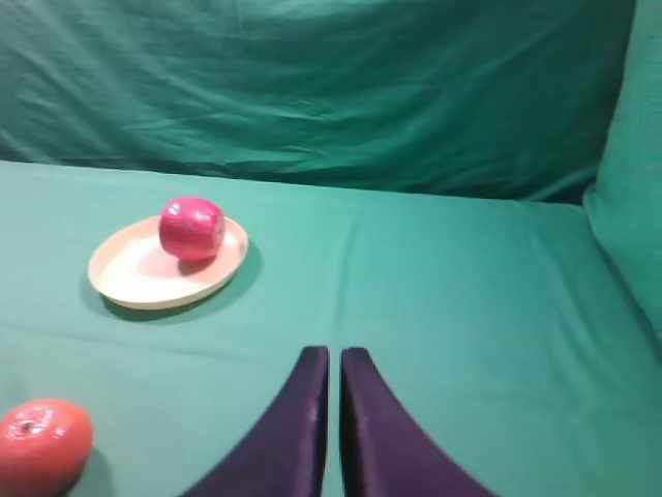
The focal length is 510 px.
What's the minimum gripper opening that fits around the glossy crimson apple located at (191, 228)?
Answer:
Maybe 7.1 cm.
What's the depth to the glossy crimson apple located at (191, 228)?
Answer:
Somewhere near 57.5 cm.
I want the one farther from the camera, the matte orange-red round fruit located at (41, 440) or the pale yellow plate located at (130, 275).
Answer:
The pale yellow plate is the more distant one.
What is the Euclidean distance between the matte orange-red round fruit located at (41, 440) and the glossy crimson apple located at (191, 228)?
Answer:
It's about 26.0 cm.
